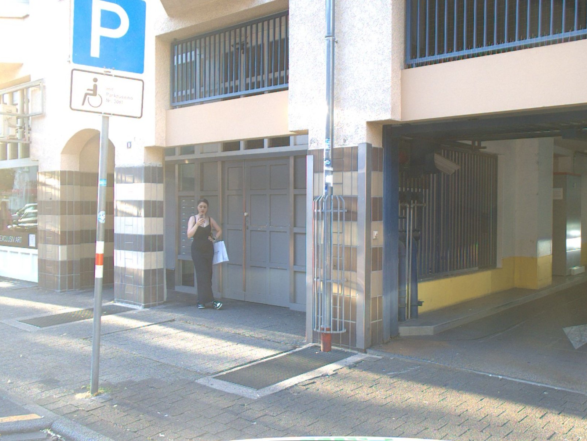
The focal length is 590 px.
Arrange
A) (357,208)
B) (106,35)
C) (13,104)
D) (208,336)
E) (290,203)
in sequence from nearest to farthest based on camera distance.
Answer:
1. (106,35)
2. (357,208)
3. (208,336)
4. (290,203)
5. (13,104)

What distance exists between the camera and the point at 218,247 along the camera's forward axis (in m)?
8.99

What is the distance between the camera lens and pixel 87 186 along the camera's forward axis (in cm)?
1110

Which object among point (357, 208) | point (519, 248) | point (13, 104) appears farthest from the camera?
point (13, 104)

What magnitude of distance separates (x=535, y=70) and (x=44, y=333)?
6.16 meters

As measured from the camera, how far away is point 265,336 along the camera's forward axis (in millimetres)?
6927

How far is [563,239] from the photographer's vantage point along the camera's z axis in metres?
11.3

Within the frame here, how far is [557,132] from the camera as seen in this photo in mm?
6254

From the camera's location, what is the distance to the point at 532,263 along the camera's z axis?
9723 millimetres

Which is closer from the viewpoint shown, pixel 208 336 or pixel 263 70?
pixel 208 336

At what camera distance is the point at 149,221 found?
8.89 meters

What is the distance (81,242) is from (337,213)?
21.2 ft

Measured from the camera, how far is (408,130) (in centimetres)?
628

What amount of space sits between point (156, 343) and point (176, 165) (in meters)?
4.51

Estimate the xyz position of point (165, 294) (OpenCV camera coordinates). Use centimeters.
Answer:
(-199, 110, 932)

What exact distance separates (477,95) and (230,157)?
500 centimetres

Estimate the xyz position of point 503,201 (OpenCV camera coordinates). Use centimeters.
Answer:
(341, -29, 951)

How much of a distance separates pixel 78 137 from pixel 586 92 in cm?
821

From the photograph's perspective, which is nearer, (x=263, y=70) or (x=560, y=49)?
(x=560, y=49)

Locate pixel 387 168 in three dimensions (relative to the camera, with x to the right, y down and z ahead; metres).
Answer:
(1.01, -0.53, 6.34)

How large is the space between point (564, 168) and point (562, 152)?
28.7 inches

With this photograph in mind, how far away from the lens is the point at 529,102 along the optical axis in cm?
511

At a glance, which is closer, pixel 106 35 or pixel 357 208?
pixel 106 35
